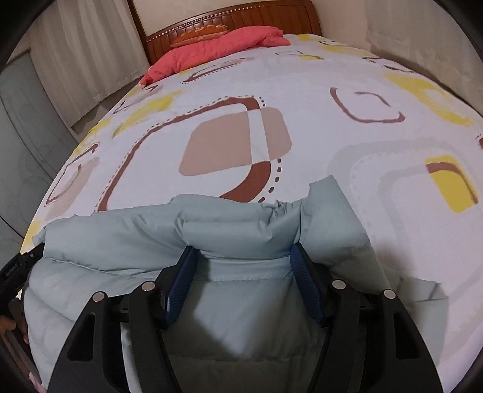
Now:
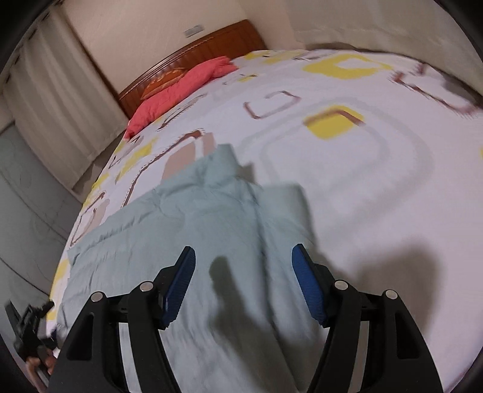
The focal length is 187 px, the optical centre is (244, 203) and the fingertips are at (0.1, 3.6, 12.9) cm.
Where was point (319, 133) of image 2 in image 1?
[446, 196]
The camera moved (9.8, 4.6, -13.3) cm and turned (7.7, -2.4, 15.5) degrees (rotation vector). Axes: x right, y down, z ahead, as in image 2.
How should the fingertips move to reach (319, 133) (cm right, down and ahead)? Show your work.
In image 1: (446, 196)
Lens distortion: too large to triangulate
Depth by eye ≈ 23.3 cm
Right of the camera ≈ 10.5 cm
Down from the camera ≈ -9.7 cm
Offset = (right, down, depth) − fingertips = (10.5, -9.7, 23.3) − (0.1, 3.6, 12.9) = (10.4, -13.3, 10.4) cm
Between the fingers? no
